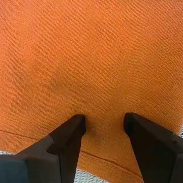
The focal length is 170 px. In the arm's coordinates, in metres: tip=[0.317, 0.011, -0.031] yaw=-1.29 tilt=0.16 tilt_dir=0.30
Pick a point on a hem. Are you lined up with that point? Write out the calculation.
Hem: pixel (3, 129)
Spot straight below the gripper: (105, 121)
Offset right in the image ≈ -0.073 m
Offset up in the image ≈ -0.009 m
Image right, in the arm's axes = (cos(yaw), sin(yaw)) = (cos(-1.29), sin(-1.29)) = (0.277, -0.961)
Image up, in the arm's axes = (-sin(yaw), cos(yaw)) = (0.961, 0.277)
Move = offset right · image right + offset up · image up = -0.073 · (0.277, -0.961) + (-0.009) · (0.961, 0.277) = (-0.029, 0.068) m
Target = tip + move = (0.317, 0.011) + (-0.029, 0.068) = (0.288, 0.079) m
Length of the move = √((-0.029)² + 0.068²) = 0.074 m
Lined up (within 0.02 m)? 0.074 ≥ 0.02, so no
